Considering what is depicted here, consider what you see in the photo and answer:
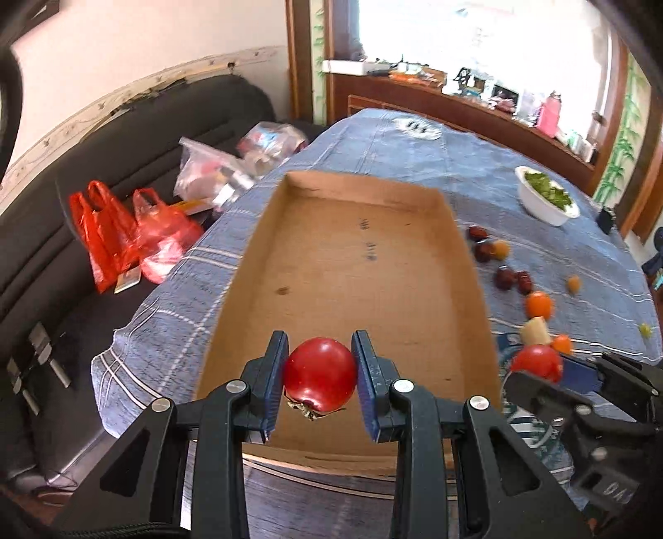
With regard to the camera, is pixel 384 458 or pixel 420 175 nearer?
pixel 384 458

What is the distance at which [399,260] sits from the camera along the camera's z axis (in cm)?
25.5

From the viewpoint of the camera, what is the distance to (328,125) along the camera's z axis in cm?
116.4

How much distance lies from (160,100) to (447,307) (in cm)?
118.1

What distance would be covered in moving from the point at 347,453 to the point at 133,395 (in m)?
0.16

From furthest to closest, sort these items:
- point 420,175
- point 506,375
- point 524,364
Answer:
point 420,175 > point 506,375 > point 524,364

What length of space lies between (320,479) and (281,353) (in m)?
0.11

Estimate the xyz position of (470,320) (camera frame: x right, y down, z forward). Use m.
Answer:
(0.134, 0.043, 0.193)

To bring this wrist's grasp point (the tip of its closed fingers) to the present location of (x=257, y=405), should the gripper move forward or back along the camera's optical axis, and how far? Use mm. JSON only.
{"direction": "back", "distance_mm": 58}

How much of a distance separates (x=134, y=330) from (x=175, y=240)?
0.46m

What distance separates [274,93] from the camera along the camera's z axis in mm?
1216

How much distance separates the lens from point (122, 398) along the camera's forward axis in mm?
143

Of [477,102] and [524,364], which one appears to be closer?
[524,364]

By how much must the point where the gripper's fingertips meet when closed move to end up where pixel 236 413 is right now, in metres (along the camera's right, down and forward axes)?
(-0.026, 0.010, -0.061)

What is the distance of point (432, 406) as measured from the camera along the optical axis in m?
0.07

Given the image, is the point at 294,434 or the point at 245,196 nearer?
the point at 294,434

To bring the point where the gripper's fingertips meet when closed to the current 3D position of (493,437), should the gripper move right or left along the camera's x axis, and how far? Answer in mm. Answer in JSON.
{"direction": "right", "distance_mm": 52}

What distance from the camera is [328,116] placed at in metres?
1.13

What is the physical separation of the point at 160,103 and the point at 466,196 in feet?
3.65

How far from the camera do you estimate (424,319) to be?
0.690ft

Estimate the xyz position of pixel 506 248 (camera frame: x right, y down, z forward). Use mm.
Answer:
(231, -28, 251)

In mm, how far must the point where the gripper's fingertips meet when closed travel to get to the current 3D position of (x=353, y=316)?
88

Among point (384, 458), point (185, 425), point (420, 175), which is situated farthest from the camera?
point (420, 175)

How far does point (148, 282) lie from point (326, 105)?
3.650ft

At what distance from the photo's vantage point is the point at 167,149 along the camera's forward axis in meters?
0.78

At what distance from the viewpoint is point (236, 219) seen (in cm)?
29.1

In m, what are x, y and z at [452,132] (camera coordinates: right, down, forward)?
(0.348, -0.363, 0.527)
